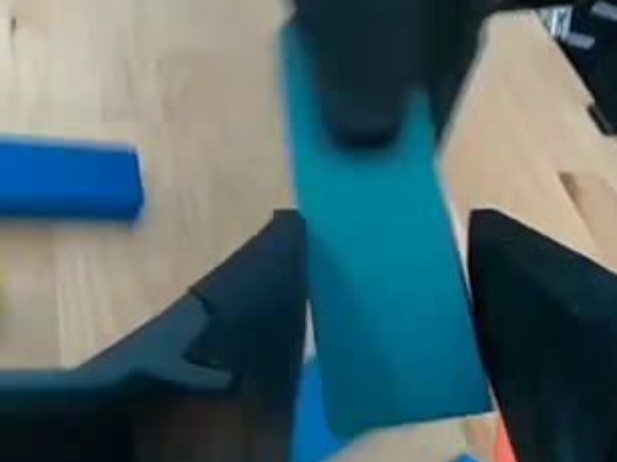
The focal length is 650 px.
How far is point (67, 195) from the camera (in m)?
0.21
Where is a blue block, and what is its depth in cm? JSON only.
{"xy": [15, 177], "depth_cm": 20.7}
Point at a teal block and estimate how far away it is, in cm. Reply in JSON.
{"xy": [398, 362], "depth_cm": 9.2}
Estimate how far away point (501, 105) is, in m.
0.41
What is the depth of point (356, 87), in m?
0.10
